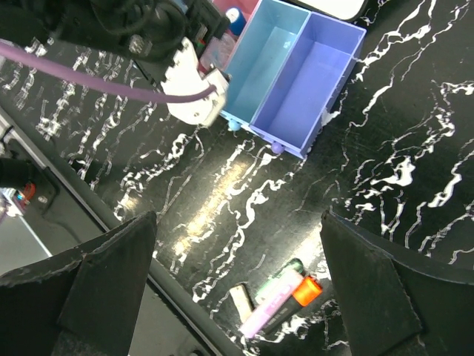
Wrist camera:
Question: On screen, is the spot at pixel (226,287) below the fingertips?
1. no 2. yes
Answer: 2

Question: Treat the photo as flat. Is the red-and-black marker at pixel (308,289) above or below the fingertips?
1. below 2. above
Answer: 1

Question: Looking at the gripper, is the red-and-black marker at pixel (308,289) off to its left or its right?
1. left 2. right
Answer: 2

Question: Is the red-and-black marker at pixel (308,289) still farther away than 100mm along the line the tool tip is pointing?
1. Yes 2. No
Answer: 2

